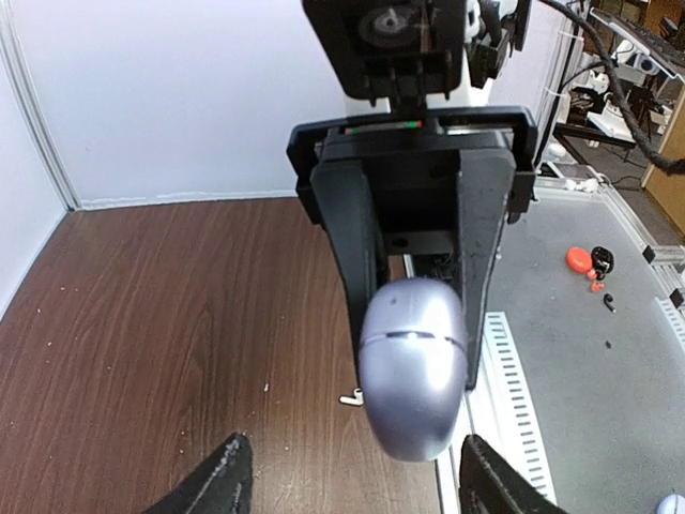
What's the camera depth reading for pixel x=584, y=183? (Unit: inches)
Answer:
About 27.7 in.
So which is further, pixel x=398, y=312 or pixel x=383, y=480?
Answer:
Pixel x=383, y=480.
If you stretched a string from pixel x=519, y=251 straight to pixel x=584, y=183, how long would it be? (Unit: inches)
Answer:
About 13.6 in.
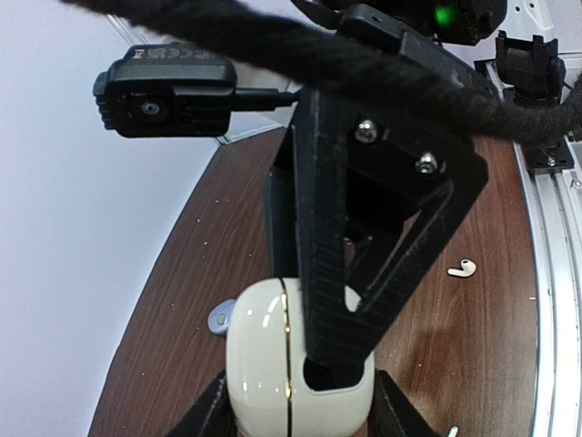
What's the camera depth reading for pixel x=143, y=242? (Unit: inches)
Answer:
About 25.9 in.
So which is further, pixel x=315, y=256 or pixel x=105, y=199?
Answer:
Pixel x=105, y=199.
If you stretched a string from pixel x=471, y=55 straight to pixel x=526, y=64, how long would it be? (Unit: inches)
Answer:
About 11.2 in.
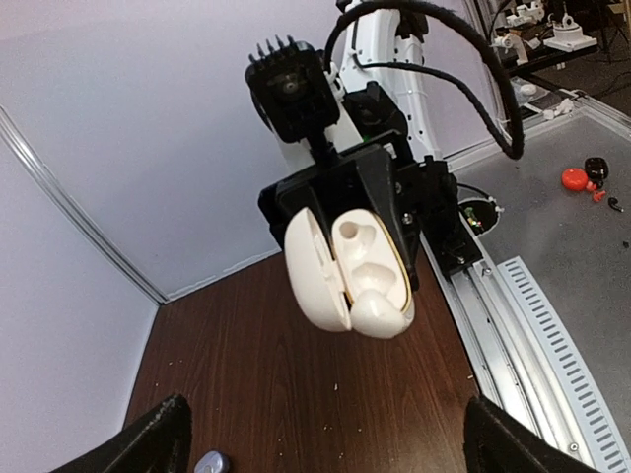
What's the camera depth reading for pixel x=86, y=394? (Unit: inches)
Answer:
About 21.5 in.
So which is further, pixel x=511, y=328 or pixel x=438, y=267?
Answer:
Pixel x=438, y=267.
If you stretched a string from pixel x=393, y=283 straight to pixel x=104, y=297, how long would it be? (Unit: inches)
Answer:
About 33.5 in.
